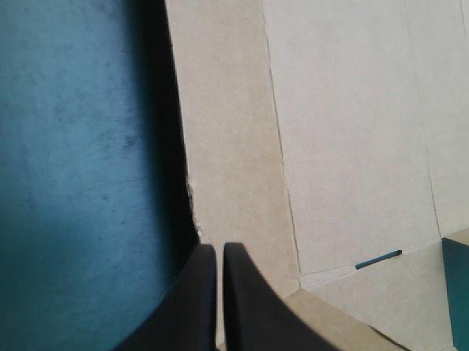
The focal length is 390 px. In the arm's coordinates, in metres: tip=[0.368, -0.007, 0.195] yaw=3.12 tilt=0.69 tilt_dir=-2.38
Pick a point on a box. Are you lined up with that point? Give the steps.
Box: at (347, 142)
Going straight down, the gripper lands at: (115, 246)
Error right in the image: about 0.190 m
Error up in the image: about 0.071 m
Image right, in the arm's axes = (cos(yaw), sin(yaw)) = (cos(3.12), sin(3.12)) = (-1.000, 0.022)
Image up, in the arm's axes = (-sin(yaw), cos(yaw)) = (-0.022, -1.000)
Move = error right * image right + error up * image up = 0.190 * (-1.000, 0.022) + 0.071 * (-0.022, -1.000) = (-0.192, -0.067) m
Goal = tip + move = (0.368, -0.007) + (-0.192, -0.067) = (0.176, -0.074) m
Distance to move = sqrt((-0.192)^2 + (-0.067)^2) = 0.203 m
Lined up (within 0.02 m)? 0.203 >= 0.02, so no
